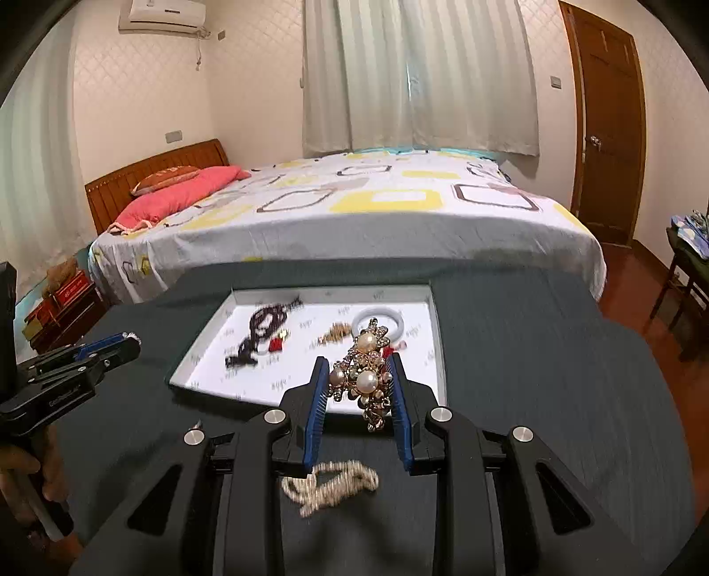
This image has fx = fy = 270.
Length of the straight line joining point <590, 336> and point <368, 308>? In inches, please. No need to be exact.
~13 in
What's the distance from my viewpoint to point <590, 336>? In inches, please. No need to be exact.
~11 in
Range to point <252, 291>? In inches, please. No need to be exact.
~17 in
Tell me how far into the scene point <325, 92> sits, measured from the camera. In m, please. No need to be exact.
~1.48 m
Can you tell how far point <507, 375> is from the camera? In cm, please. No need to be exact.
~27 cm
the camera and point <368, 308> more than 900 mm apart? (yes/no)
no
